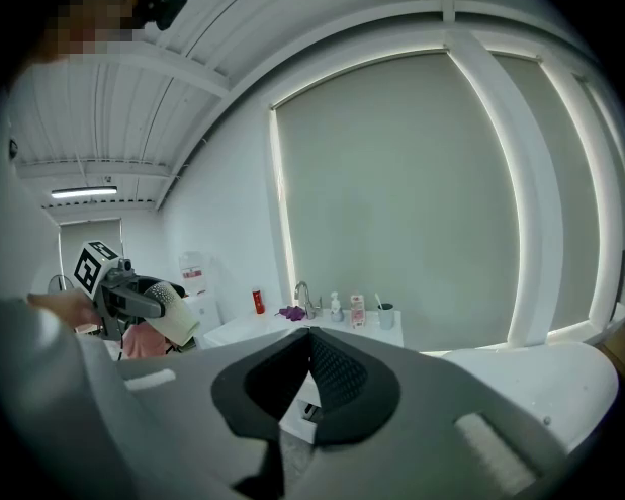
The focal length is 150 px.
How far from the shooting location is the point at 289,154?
3.481ft

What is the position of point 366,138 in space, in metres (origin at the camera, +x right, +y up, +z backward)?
(0.335, 0.691, -0.795)

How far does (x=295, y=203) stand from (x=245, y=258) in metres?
0.592

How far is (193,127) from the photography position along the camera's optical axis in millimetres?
1184

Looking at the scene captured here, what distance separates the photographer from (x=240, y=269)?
122.7 cm

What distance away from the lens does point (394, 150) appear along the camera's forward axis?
2.405 ft

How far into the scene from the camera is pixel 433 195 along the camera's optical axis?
67.5cm

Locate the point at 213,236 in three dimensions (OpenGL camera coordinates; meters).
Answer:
(-1.000, 0.140, -1.389)

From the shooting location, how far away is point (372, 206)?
2.756 ft

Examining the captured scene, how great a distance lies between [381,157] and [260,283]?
3.903ft

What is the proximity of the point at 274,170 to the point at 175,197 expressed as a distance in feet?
7.321

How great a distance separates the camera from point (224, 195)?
124.4cm

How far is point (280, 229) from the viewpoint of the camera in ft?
3.566

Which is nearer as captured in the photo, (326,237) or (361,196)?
(361,196)

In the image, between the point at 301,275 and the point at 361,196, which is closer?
the point at 361,196

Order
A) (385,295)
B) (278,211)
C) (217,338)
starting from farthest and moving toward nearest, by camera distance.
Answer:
(278,211) > (385,295) > (217,338)

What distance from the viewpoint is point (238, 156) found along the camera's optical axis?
1.109m

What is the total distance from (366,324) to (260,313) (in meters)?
0.736

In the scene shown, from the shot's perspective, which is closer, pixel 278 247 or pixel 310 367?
pixel 310 367

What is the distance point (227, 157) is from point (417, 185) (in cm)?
153.4

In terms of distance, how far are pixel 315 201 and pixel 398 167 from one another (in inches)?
22.08

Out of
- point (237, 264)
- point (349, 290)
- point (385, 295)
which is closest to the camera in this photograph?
point (385, 295)

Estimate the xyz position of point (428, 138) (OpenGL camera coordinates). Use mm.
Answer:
(658, 636, -630)
